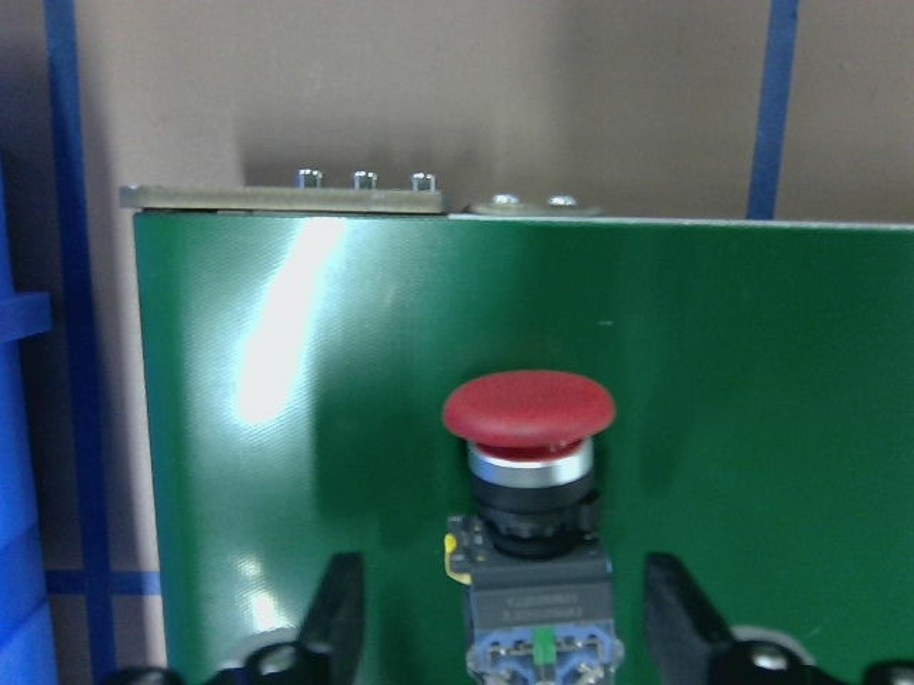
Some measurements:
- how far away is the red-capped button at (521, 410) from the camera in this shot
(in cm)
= 16.2
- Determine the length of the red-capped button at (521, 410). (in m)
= 0.043
